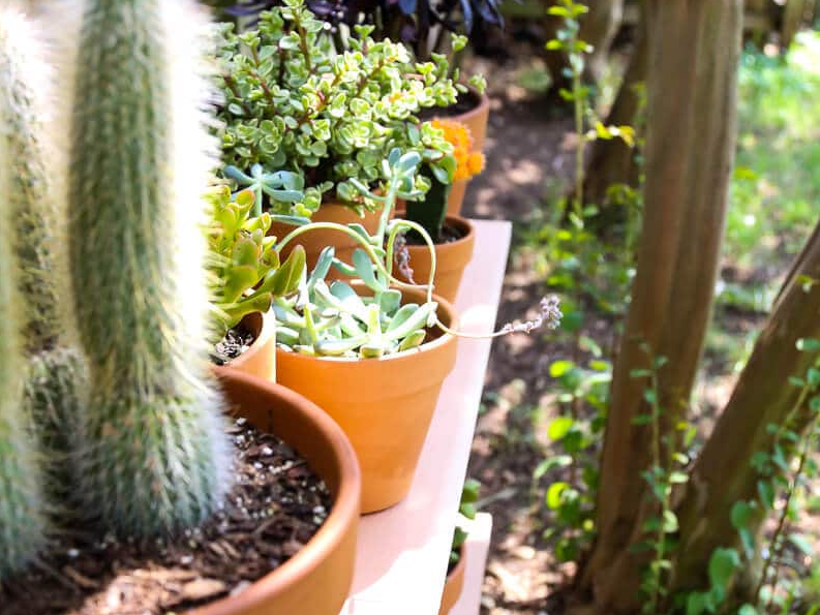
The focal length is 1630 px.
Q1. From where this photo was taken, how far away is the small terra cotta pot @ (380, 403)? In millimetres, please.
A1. 820

